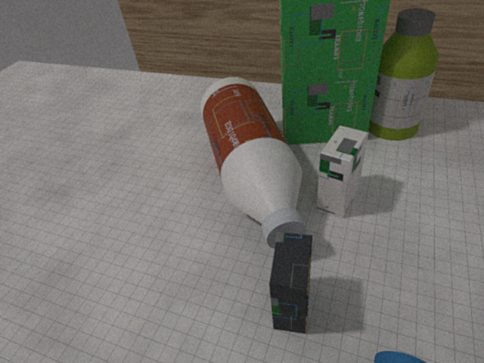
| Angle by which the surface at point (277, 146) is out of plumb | 61° |
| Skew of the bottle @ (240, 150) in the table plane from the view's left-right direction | 76° |
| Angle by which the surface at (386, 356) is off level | 46° |
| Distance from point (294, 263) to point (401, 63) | 218 mm |
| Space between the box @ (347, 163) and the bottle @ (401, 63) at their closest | 81 mm |
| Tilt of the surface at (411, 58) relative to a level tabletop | 59° |
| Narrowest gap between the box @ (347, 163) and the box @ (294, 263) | 71 mm |
